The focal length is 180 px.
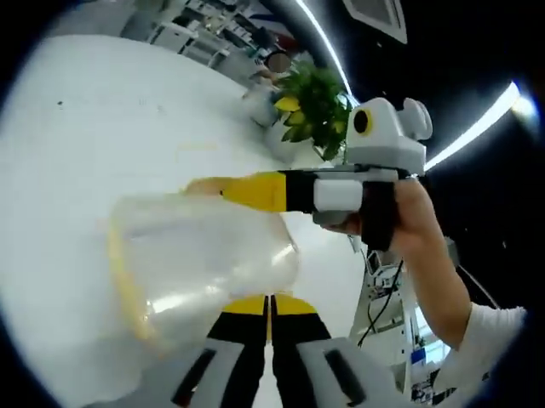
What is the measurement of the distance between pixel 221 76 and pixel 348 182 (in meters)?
0.92

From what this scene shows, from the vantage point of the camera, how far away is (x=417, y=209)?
0.406 feet

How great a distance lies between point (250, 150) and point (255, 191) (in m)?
0.36

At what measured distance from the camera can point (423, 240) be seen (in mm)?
130

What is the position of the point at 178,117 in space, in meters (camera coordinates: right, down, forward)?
(-0.178, -0.181, 0.282)

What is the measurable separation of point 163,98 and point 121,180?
0.25 metres

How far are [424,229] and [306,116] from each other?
385mm

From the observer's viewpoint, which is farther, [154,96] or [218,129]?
[218,129]

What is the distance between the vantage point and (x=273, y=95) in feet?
1.73

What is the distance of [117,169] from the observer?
0.486 feet

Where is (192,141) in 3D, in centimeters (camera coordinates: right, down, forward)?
(-13.8, -12.3, 27.9)

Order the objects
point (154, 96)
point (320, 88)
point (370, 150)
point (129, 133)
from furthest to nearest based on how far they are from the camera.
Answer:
point (320, 88), point (154, 96), point (129, 133), point (370, 150)

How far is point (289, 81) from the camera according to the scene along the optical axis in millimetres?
408

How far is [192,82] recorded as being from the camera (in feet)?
1.37

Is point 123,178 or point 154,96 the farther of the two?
point 154,96

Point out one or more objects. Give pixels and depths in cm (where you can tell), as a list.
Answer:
- desk (102,127)
- potted plant (315,106): 39.2 cm
- clear plastic food container (200,259)

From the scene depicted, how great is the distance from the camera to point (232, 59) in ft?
4.44

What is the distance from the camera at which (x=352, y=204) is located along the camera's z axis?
11.5 cm
